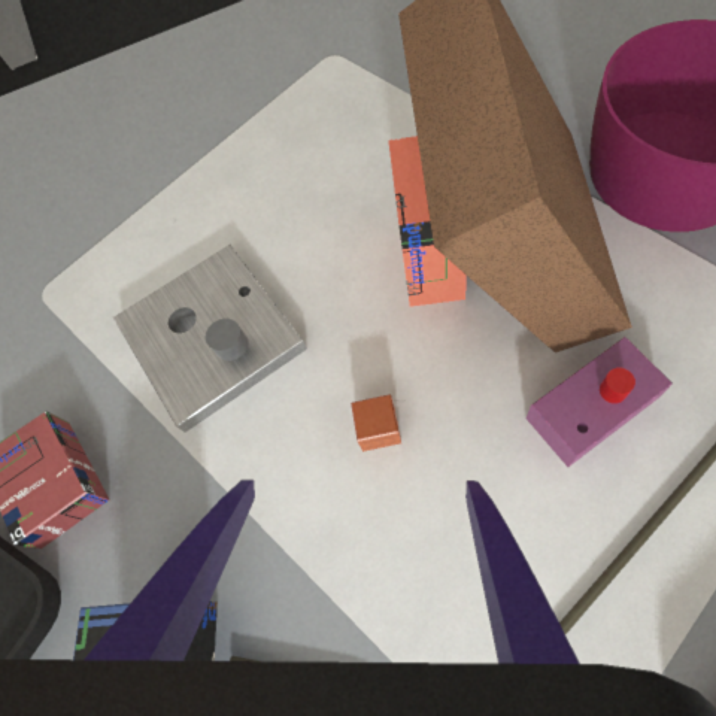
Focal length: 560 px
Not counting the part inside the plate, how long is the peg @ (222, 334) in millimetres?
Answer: about 14 mm
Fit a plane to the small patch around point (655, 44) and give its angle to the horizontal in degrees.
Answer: about 88°
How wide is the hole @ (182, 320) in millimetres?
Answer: about 17 mm
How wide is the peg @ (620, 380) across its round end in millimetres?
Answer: about 13 mm
